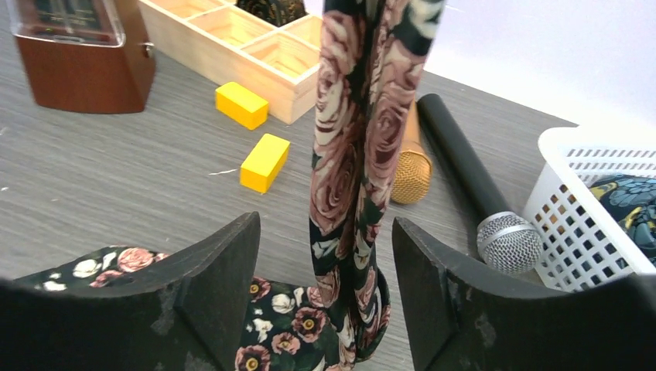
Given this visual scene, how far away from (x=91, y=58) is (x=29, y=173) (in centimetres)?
10.8

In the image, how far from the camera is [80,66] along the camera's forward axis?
0.29 metres

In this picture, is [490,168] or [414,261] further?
[490,168]

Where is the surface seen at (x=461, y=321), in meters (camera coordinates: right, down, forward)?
(0.029, 0.030, 0.073)

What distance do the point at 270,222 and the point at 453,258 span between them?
206 millimetres

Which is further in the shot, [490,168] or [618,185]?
[490,168]

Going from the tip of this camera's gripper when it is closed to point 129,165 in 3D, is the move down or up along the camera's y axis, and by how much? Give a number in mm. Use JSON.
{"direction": "up", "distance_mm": 35}

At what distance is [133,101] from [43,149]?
8.4 centimetres

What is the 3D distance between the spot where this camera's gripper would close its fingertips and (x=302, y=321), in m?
0.11

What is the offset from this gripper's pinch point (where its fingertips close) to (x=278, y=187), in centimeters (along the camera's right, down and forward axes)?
(-4.4, -1.6, 16.0)

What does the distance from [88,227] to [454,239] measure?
305mm

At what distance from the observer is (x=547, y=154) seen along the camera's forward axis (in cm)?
25.5

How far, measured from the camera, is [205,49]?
1.192ft

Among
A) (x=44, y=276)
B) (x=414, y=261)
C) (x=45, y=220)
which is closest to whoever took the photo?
(x=414, y=261)

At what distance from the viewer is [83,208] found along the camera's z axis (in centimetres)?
25.4

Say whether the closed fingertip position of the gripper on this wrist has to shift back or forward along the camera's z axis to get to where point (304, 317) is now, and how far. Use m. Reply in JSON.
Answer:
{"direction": "forward", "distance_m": 0.084}

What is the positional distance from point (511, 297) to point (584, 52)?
580 millimetres

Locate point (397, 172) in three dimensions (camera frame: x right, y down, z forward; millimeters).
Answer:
(61, -13, 305)

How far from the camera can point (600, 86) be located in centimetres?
50.2

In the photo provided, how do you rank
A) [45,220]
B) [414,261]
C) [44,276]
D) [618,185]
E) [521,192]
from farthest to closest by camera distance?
[521,192]
[618,185]
[45,220]
[44,276]
[414,261]

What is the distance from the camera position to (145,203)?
0.882 feet

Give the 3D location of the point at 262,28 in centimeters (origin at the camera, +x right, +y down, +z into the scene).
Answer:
(-8.2, -19.1, 40.4)

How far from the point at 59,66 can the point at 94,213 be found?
138 mm

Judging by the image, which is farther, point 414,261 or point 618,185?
point 618,185

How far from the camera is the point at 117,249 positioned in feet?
0.79

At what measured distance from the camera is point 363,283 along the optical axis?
120 mm

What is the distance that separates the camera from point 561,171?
0.24 meters
